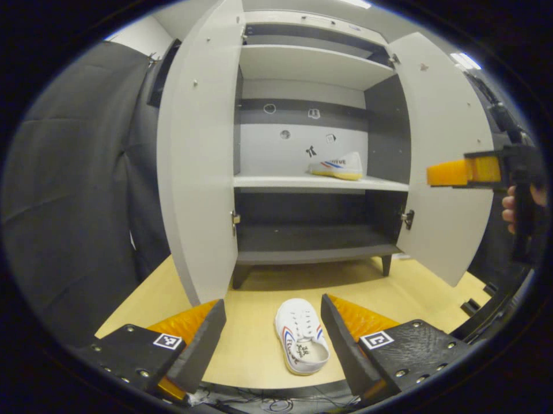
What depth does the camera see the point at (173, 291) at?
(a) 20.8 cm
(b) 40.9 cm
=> b
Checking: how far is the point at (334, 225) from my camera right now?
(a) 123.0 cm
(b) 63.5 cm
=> b
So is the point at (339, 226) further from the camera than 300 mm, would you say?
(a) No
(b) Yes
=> b
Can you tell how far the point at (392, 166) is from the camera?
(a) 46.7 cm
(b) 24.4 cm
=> a
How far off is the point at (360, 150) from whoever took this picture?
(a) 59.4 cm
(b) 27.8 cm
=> a
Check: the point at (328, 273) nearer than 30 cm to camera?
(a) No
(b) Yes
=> a
